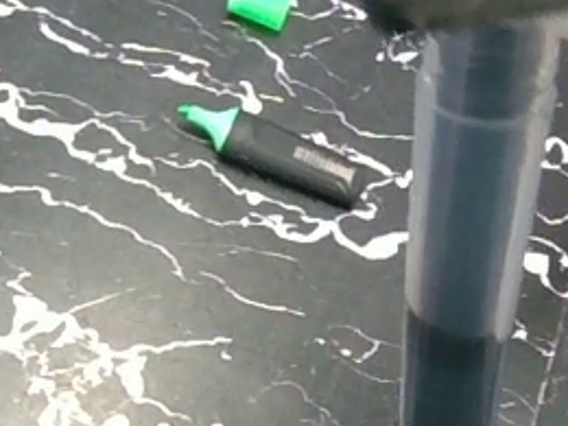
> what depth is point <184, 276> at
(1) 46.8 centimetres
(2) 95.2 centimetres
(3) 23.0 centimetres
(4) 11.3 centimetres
(1) 46.8 centimetres
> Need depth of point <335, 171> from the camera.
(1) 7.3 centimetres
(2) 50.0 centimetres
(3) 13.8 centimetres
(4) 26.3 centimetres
(2) 50.0 centimetres
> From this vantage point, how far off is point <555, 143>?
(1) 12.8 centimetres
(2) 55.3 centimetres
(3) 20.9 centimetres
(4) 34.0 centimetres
(2) 55.3 centimetres
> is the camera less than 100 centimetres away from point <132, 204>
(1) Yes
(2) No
(1) Yes
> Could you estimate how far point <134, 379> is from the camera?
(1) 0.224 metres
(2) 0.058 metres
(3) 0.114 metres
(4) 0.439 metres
(4) 0.439 metres
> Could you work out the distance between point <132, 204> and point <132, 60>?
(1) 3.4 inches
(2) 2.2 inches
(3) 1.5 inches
(1) 3.4 inches
